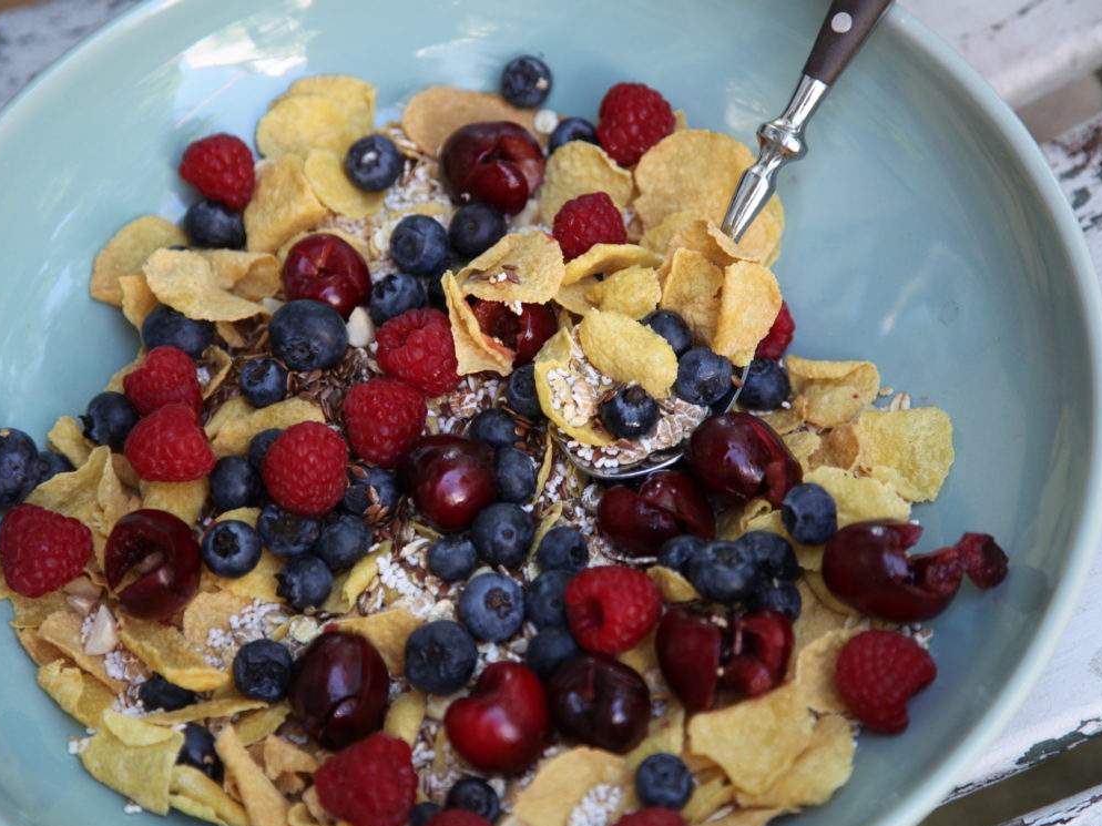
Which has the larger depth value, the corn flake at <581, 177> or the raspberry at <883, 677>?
the corn flake
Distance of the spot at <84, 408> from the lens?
36.7 cm
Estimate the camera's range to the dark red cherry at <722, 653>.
31.4 cm
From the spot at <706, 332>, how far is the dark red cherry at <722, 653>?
7.4 cm
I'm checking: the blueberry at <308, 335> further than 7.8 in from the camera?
yes
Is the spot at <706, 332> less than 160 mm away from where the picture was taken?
no
